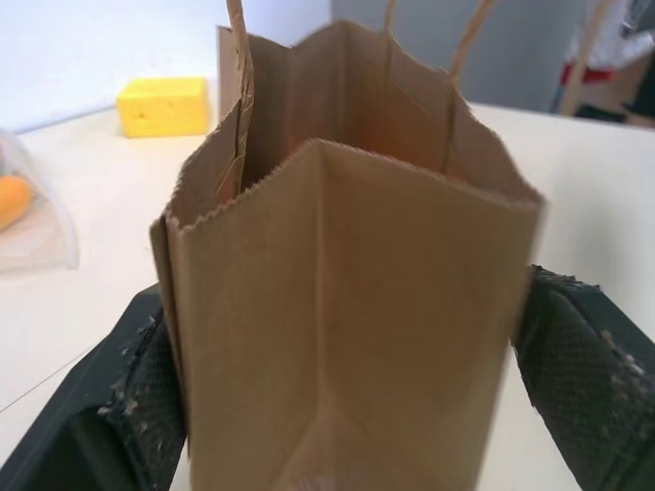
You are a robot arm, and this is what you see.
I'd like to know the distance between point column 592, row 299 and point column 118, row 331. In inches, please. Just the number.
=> 3.1
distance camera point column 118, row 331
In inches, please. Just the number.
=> 2.5
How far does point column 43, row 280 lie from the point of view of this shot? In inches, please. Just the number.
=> 10.5
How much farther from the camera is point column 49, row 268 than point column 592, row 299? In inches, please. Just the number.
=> 8.2
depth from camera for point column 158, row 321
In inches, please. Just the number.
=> 2.5
